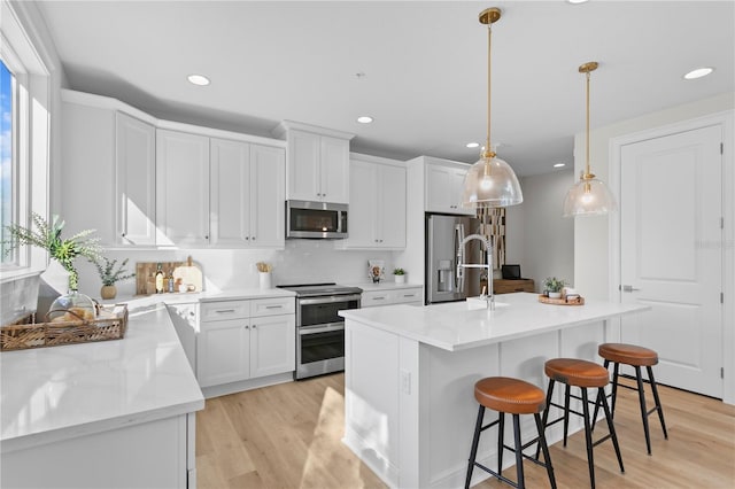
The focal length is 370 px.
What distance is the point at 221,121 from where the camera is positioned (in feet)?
12.3

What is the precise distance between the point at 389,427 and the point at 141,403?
142cm

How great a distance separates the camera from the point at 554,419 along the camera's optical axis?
257 centimetres

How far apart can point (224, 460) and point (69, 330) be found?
124 centimetres

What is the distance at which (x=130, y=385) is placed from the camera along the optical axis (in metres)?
1.13

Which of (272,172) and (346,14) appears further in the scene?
(272,172)

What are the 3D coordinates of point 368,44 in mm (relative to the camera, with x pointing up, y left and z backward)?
(1263, -4, -2322)

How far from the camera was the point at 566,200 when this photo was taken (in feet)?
8.84

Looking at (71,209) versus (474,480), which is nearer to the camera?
(474,480)

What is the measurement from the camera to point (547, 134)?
420 cm

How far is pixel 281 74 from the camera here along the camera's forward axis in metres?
2.73

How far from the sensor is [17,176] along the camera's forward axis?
82.0 inches

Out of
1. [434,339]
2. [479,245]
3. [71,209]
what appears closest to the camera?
[434,339]

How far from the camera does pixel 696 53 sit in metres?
2.47

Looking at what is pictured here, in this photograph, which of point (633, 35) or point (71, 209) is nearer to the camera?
point (633, 35)

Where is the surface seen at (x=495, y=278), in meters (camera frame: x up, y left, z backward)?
(-0.60, -2.26, -6.51)

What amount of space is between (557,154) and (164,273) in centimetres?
505

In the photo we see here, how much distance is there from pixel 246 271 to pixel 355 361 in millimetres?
2070

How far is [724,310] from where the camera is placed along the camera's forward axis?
10.4ft

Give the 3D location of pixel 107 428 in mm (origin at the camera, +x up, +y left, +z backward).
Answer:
(-463, 653, -925)

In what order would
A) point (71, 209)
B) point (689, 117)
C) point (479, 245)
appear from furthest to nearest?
point (479, 245)
point (689, 117)
point (71, 209)

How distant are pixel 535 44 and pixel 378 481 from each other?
279 centimetres

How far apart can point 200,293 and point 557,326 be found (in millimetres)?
3059
